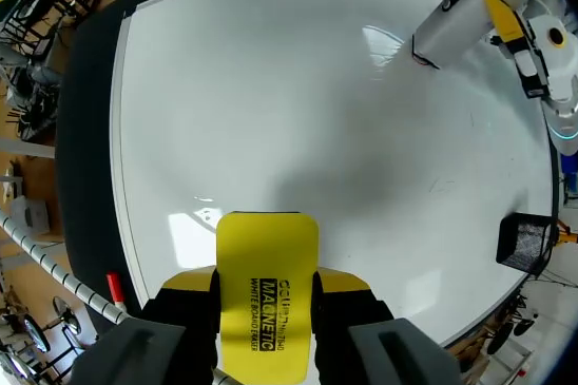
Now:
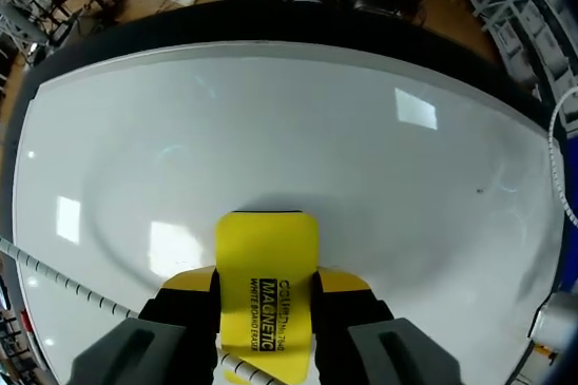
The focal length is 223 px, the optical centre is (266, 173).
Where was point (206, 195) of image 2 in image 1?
[364, 23]
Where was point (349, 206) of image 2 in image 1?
[416, 29]
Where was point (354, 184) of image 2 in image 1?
[413, 22]
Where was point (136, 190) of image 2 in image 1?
[323, 24]
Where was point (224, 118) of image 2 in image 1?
out of view
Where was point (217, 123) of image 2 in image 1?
out of view
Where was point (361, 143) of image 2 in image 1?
[408, 10]
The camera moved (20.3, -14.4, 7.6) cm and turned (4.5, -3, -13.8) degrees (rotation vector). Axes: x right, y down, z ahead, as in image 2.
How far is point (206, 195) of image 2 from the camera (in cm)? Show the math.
Same point in image 1: (364, 23)
Lens distortion: too large to triangulate
Estimated depth ≈ 13.3 cm
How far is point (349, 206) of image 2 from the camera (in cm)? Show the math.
Same point in image 1: (416, 29)
Lens distortion: too large to triangulate
Estimated depth ≈ 12.6 cm
